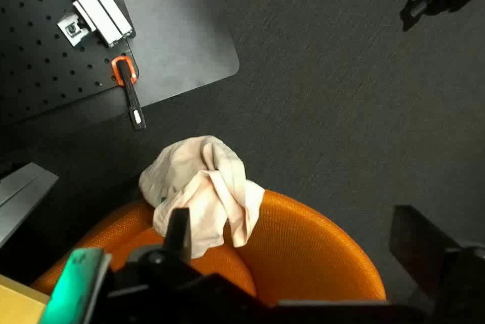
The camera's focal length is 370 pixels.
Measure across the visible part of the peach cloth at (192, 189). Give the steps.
Actual span ≈ 20.7 cm
Endpoints: (157, 157), (247, 239)
Span in pixels = √((247 - 157)² + (239 - 157)²) = 122 px
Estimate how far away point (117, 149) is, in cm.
131.0
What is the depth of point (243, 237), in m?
0.574
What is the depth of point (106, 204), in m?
1.342
